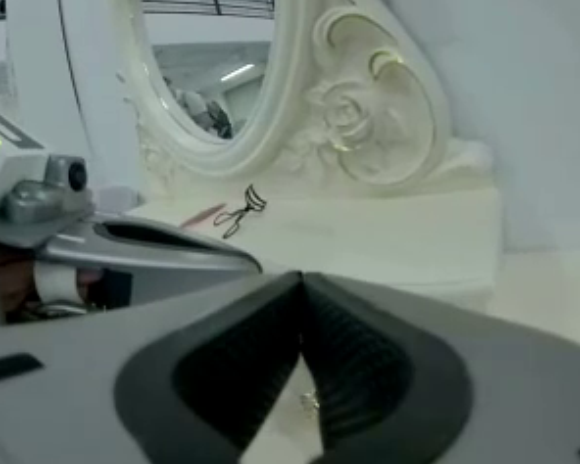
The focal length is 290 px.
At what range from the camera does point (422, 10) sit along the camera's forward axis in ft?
0.702

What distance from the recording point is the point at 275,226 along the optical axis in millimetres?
346

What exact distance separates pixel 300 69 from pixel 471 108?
0.184 m

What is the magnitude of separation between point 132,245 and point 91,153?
1338 millimetres

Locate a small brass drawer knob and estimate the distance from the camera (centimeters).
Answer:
[308,402], 20.8 centimeters

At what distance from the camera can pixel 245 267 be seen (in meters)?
0.154

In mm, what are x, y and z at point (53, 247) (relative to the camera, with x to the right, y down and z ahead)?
(-100, 13, 114)

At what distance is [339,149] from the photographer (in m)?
0.305

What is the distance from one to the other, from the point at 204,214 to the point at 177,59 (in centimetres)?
31.4

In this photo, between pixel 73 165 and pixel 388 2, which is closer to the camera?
pixel 73 165

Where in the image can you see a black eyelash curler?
(241, 206)

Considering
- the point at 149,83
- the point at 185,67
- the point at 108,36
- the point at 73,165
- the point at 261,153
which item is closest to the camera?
the point at 73,165

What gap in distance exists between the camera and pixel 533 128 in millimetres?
212

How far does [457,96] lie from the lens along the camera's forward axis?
24.1 cm

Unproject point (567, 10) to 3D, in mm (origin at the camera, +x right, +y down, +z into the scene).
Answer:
(240, -164, 141)

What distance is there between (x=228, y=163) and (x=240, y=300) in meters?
0.374

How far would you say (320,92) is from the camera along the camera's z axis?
0.289 meters

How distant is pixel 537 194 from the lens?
0.241 m

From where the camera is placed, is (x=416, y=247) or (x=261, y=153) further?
(x=261, y=153)
